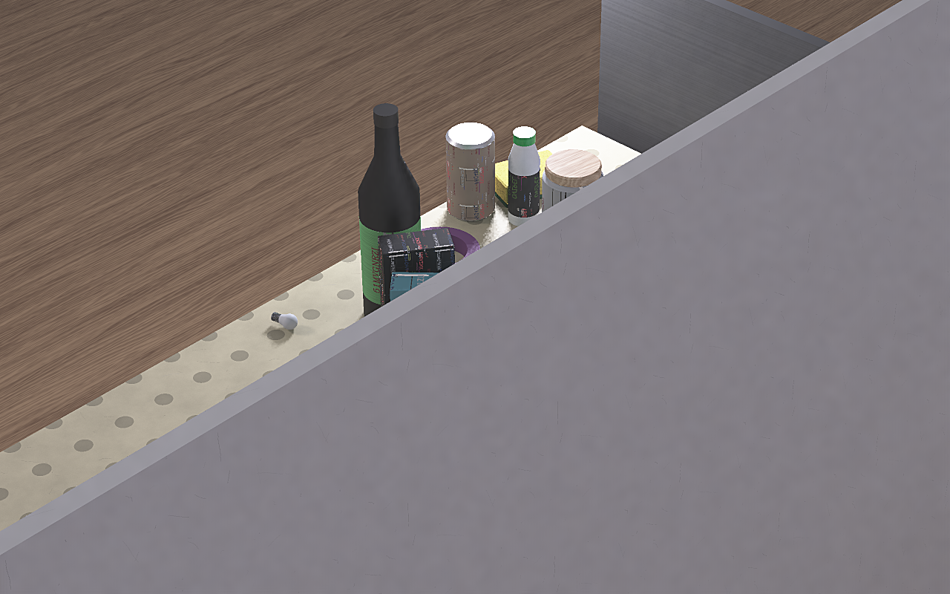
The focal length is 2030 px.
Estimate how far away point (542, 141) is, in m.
4.217
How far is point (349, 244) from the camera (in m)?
3.912
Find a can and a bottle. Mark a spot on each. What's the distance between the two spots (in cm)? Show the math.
Can: at (470, 171), depth ≈ 271.2 cm
Bottle: at (523, 177), depth ≈ 270.5 cm
Gap across the image ≈ 7.1 cm
Depth gap = 271.2 - 270.5 = 0.7 cm
Straight-line distance = √(gap across the image² + depth gap²) = √(7.1² + 0.7²) = 7.1 cm
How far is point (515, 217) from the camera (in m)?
2.747
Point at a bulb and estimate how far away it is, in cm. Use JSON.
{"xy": [285, 320], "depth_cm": 255.4}
